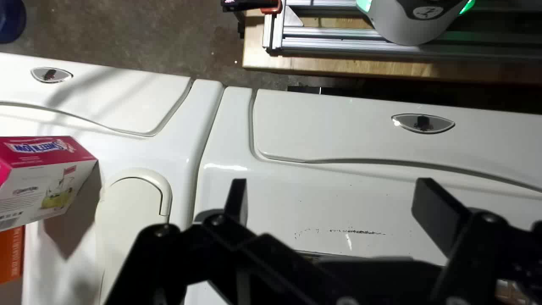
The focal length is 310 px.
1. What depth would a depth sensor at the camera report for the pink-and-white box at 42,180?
Roughly 0.456 m
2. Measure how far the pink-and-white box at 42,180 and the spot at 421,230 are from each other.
Roughly 0.560 m
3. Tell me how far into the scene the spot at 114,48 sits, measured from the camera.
Roughly 1.578 m
